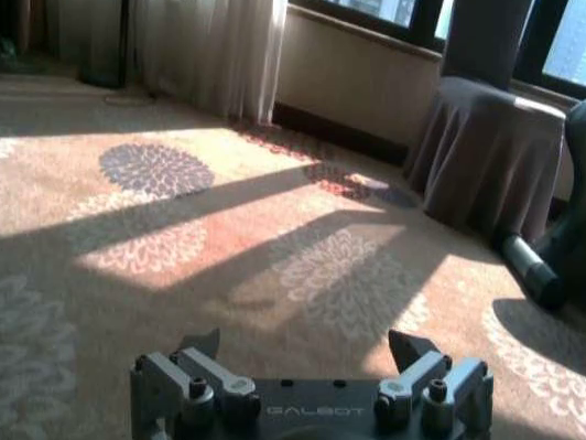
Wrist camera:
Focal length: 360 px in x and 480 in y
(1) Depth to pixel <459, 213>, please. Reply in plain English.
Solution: Pixel <459, 213> sits about 1.46 m away.
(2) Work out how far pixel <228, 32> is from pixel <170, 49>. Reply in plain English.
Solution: About 0.35 m, straight-line.
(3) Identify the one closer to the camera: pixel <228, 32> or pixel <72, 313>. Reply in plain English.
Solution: Pixel <72, 313> is the nearer one.
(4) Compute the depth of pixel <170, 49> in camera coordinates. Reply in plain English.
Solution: Roughly 1.88 m.
